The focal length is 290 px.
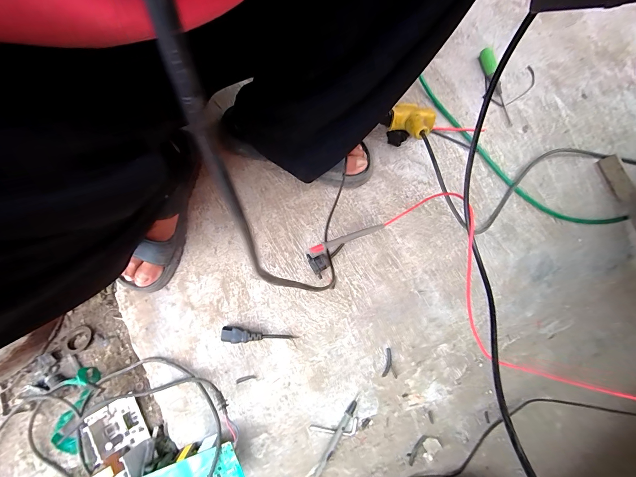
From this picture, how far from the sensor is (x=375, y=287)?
499 millimetres

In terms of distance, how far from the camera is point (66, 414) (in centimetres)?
47.6

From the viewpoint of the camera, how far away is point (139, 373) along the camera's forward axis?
50.6 centimetres

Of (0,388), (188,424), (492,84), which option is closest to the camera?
(492,84)

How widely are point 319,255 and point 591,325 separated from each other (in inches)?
20.49

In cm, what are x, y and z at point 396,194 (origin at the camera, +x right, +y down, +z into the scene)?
(14.7, -8.2, 53.5)

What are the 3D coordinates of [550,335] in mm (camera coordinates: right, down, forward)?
(428, 178, 526)

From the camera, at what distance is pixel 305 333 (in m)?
0.47

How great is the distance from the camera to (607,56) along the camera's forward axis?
61.8 centimetres

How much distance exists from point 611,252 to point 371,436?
0.57 metres

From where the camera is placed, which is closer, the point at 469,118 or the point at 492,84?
the point at 492,84

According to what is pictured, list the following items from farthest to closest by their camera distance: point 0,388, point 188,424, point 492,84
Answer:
point 0,388, point 188,424, point 492,84

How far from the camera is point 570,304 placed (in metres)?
0.53

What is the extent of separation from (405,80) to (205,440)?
0.57m

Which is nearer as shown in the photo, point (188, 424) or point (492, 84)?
point (492, 84)

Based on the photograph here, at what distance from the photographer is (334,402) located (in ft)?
1.52

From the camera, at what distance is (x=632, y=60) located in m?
0.62

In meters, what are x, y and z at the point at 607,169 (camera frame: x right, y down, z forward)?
(0.564, -0.135, 0.556)

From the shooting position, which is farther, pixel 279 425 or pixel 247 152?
pixel 247 152

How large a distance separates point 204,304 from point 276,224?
179 millimetres

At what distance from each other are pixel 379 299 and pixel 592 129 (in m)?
0.55

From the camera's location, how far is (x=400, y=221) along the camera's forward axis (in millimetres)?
524

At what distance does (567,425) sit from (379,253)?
0.43 meters
